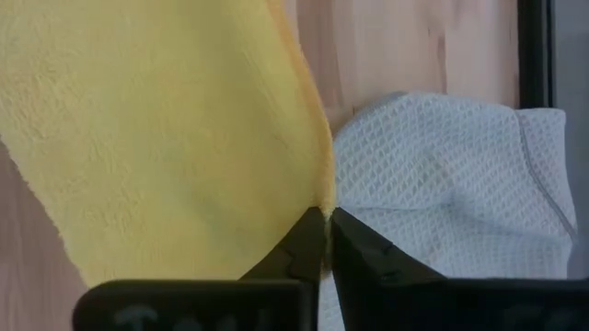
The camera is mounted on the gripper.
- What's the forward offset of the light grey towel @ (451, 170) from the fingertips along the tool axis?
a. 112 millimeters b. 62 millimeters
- a. 112 millimeters
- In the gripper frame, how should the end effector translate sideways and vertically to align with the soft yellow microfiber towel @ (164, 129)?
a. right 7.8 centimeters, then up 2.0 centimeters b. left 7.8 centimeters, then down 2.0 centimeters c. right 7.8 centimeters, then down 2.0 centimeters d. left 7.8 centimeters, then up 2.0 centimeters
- d. left 7.8 centimeters, then up 2.0 centimeters
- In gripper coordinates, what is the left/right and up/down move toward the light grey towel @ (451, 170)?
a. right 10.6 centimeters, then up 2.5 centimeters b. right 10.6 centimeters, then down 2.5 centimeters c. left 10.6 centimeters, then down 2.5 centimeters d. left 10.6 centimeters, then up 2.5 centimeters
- b. right 10.6 centimeters, then down 2.5 centimeters
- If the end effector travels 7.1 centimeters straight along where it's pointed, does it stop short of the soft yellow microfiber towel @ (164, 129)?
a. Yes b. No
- b. No
